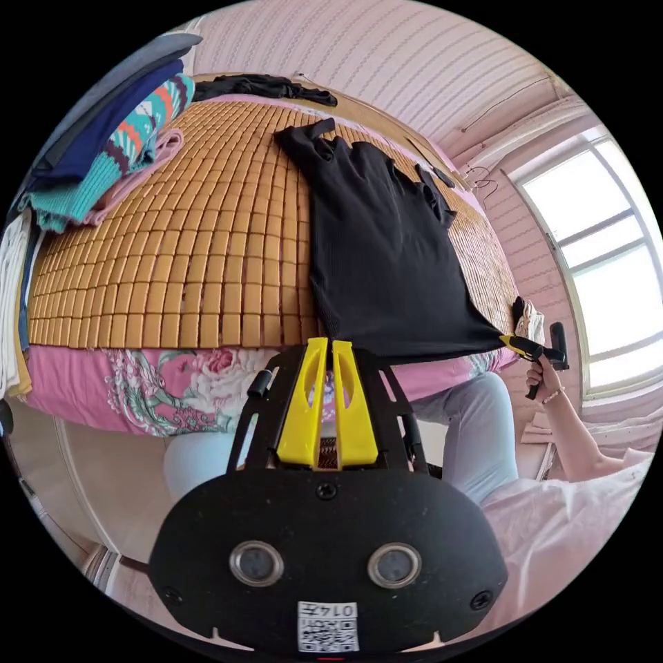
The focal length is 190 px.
Operator: Which of these is closer to the viewer: the point at [337, 254] or the point at [184, 427]?
Robot: The point at [184, 427].
Operator: Estimate depth: the point at [192, 203]. (in inches) No need to be exact. Write numbers in words.
Robot: Eight inches.
Operator: How far off is the point at [329, 166] from whoever took this picture? (in inches) No need to be exact. Write numbers in words.
Robot: Twelve inches.
Operator: Which has the larger distance to the camera, the point at [351, 287] or the point at [239, 283]?
Robot: The point at [351, 287].
Operator: The point at [230, 309] — depth? (in inches) No need to be exact. Write numbers in words.
Robot: Eight inches.
Operator: What's the as-the-crow-flies distance from the point at [230, 309] to the point at [351, 287]? (in inches) No need to be exact. Write numbers in words.
Robot: Seven inches.
Operator: Give the 3D distance separating the point at [184, 427] and the point at [239, 283]. (in inches) No need to be exact. Write numbers in words.
Robot: Eight inches.
